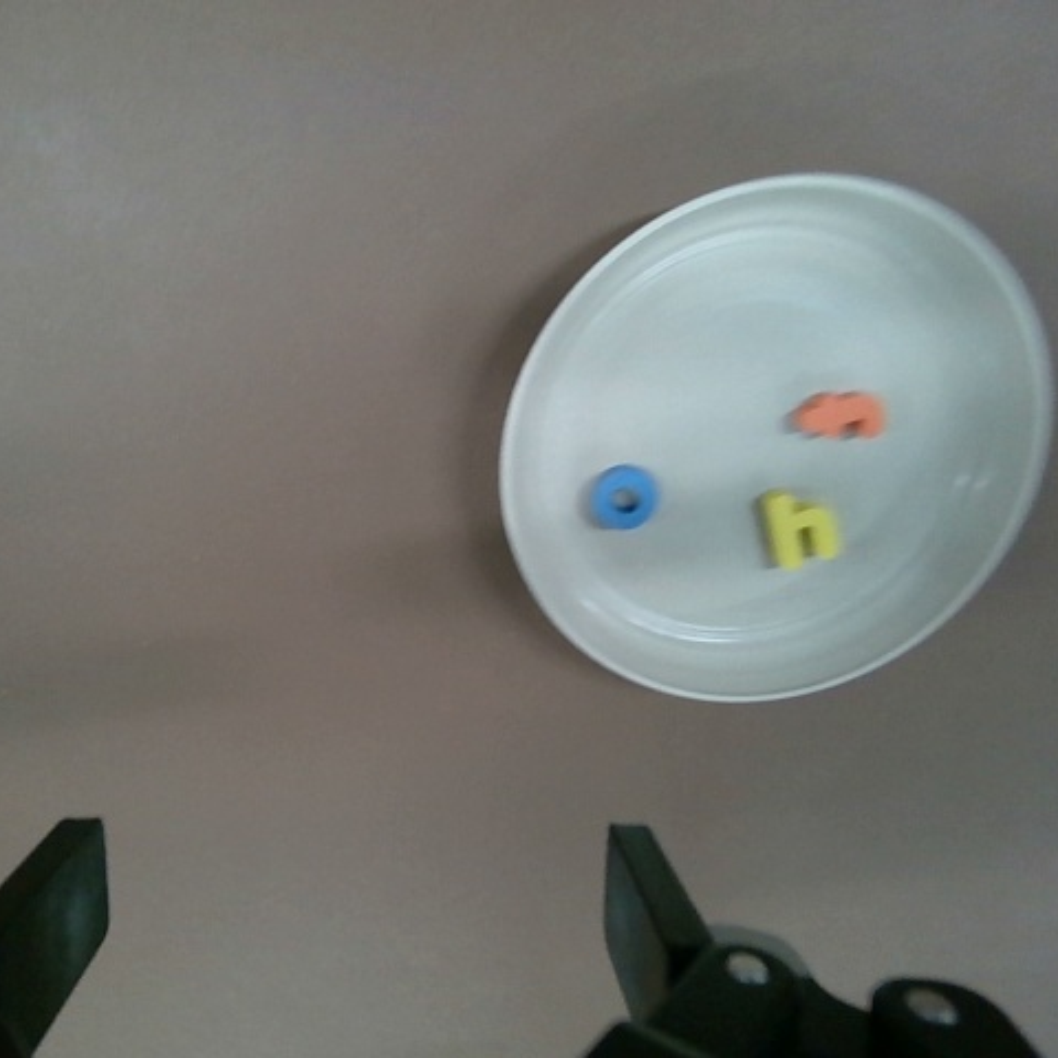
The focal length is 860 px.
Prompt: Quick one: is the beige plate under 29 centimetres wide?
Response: yes

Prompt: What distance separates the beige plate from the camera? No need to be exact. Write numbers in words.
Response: thirty-one centimetres

